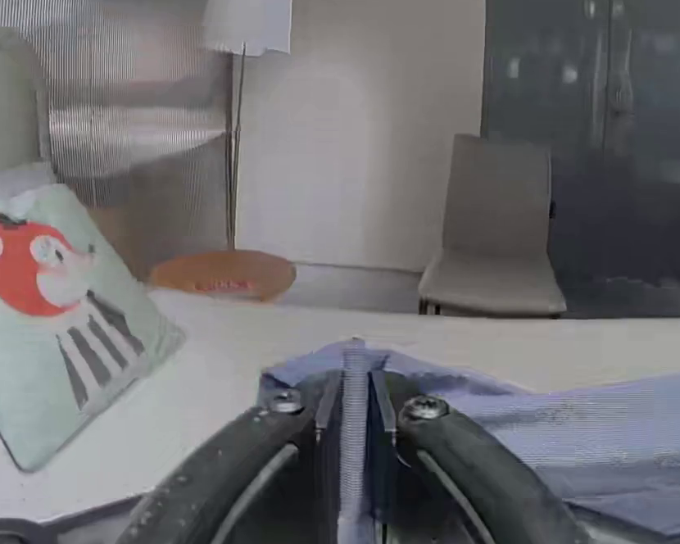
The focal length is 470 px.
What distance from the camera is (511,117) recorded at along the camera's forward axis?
87.93 inches

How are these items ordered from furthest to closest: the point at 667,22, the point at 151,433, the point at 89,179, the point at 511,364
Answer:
1. the point at 667,22
2. the point at 89,179
3. the point at 511,364
4. the point at 151,433

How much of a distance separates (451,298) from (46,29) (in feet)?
4.568

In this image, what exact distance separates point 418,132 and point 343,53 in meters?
0.571

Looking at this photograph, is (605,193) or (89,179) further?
(605,193)

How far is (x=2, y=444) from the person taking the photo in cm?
54.3

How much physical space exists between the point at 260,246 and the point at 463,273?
4.713ft

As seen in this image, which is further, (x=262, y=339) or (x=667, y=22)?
(x=667, y=22)

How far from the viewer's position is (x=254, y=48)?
5.457 feet

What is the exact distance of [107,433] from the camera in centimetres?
61.9

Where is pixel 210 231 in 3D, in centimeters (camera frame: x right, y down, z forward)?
(-66.3, -19.4, 233.6)

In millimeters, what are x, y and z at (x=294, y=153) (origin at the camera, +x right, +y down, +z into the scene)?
(-246, -624, 2413)

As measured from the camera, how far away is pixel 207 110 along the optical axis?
7.007ft

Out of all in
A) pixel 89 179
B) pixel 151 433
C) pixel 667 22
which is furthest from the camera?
pixel 667 22

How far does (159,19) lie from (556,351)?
181.4 centimetres

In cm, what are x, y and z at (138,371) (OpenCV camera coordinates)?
(-33.5, 17.6, 73.3)

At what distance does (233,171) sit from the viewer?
242.0cm

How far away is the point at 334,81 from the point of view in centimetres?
226.8

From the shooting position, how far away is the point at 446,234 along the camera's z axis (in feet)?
5.364

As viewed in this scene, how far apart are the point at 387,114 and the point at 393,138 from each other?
12.9cm

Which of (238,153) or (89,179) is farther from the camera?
(238,153)

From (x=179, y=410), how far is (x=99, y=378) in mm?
132

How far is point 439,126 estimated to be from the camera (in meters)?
2.296
